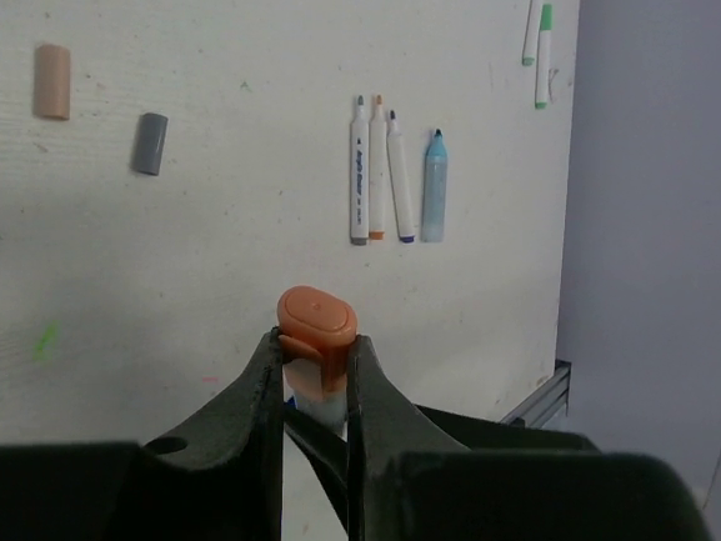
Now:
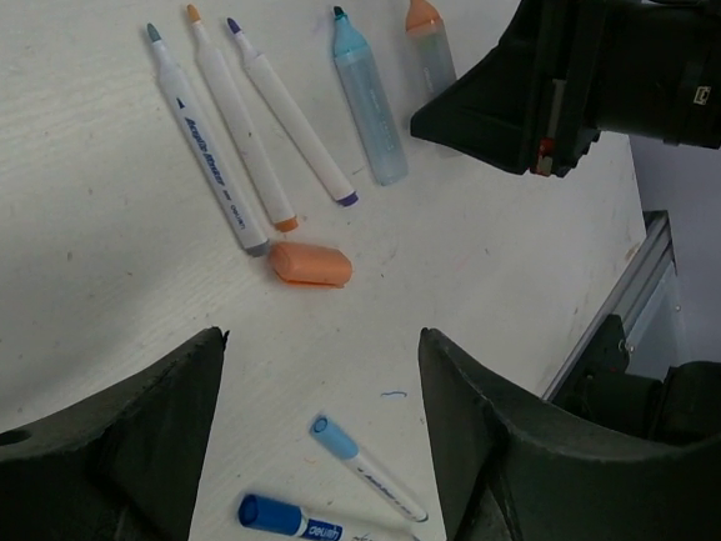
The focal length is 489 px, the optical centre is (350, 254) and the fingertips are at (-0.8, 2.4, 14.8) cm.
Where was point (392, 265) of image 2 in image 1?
[412, 296]
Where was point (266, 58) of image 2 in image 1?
[402, 138]
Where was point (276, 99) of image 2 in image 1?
[397, 162]
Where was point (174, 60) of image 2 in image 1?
[365, 118]
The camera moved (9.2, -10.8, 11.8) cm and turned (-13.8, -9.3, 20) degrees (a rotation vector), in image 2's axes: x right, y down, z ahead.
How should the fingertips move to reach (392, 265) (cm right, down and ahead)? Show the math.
In image 1: (412, 296)
Lens distortion: small
Corrected for the turn = (412, 296) rotated by (13.8, 9.3, -20) degrees = (486, 140)
Parallax in y = 140 - 265 = -125 px
Pixels from centre = 140 - 254 = -114 px
Depth = (focal length * move down - pixels from centre * move ahead) / parallax = (489 * (-10.8) - (-114) * 11.8) / (-125) = (-5281.2 - (-1345.2)) / (-125) = -3936 / (-125) = 31.5 cm
Right of the camera = (x - centre x) * depth / focal length = (392 - 350) * 31.5 / 489 = 2.7 cm
Down from the camera = (y - centre y) * depth / focal length = (265 - 254) * 31.5 / 489 = 0.7 cm
From the fingertips = (right, down, depth) - fingertips = (2.7, 0.7, 31.5) - (-0.8, 2.4, 14.8) = (3.5, -1.7, 16.7) cm
Between the fingers? no
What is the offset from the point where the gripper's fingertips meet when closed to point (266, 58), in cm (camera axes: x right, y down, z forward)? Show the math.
In image 1: (402, 138)
Lens distortion: small
Corrected for the turn = (402, 138) rotated by (13.8, 9.3, -20) degrees = (421, -27)
Parallax in x = 421 - 266 = 155 px
Pixels from centre = 421 - 350 = 71 px
Depth = (focal length * move right - pixels from centre * move ahead) / parallax = (489 * 9.2 - 71 * 11.8) / 155 = (4498.8 - 837.8) / 155 = 3661 / 155 = 23.6 cm
Right of the camera = (x - centre x) * depth / focal length = (266 - 350) * 23.6 / 489 = -4.1 cm
Down from the camera = (y - centre y) * depth / focal length = (58 - 254) * 23.6 / 489 = -9.5 cm
From the fingertips = (right, down, depth) - fingertips = (-4.1, -9.5, 23.6) - (-0.8, 2.4, 14.8) = (-3.3, -11.9, 8.8) cm
Between the fingers? no
